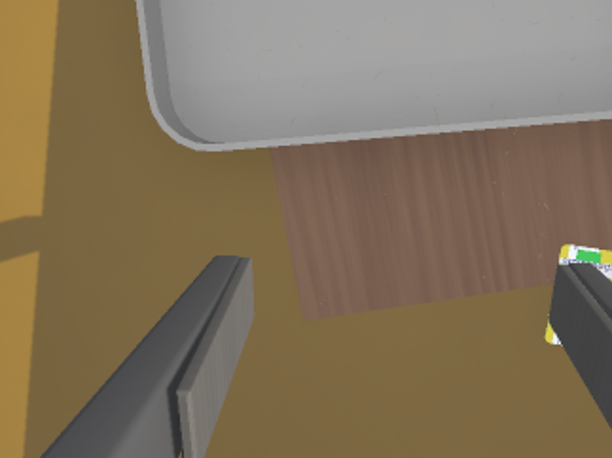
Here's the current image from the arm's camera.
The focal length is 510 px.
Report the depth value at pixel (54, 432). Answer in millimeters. Roughly 343 millimetres
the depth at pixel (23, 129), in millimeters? Roughly 310 millimetres
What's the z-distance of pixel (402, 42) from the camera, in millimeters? Roughly 250 millimetres
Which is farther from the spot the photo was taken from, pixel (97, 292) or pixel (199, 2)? Pixel (97, 292)
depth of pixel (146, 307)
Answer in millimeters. Roughly 314 millimetres
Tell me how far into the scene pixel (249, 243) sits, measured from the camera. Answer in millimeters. Roughly 293 millimetres
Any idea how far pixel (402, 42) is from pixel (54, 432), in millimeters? Roughly 306 millimetres
